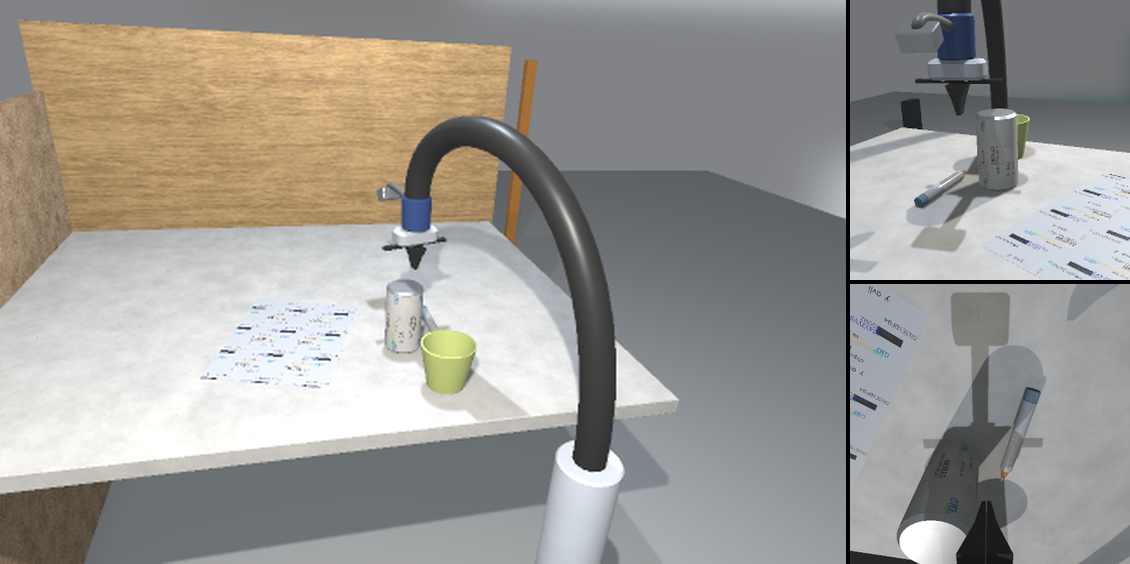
distance camera the marker located at <1019, 431>
Give it in meters. Format: JSON
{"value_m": 0.237}

which one is more distant the surface at <946, 436> or the can located at <942, 506>
Format: JSON
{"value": "surface at <946, 436>"}

Compare the depth of the surface at <1061, 330> and the surface at <1085, 458>; which is closer to the camera? Format: JSON
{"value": "surface at <1061, 330>"}

Ranking the surface at <925, 411> and the surface at <878, 524> by distance from the camera, which comes out farther? Format: JSON
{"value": "surface at <878, 524>"}

Tell me the distance from the viewpoint to the surface at <1043, 451>. Give it in meters. Format: JSON
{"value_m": 0.269}

If I'm looking through this camera, how far away is the surface at <1055, 318>, in meters? Format: JSON
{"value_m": 0.204}

